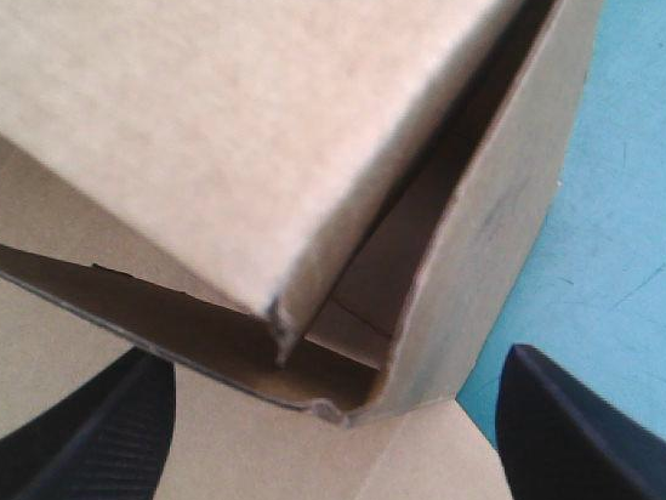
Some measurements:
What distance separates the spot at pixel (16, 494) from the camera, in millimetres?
About 69 millimetres.
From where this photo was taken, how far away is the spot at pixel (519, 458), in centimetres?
Depth: 11 centimetres.
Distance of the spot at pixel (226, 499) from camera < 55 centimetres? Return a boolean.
True
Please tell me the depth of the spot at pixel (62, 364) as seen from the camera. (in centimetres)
Depth: 32 centimetres.
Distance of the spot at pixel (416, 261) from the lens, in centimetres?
29 centimetres or so.
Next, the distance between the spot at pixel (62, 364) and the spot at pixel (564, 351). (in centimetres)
Best guess: 25 centimetres.
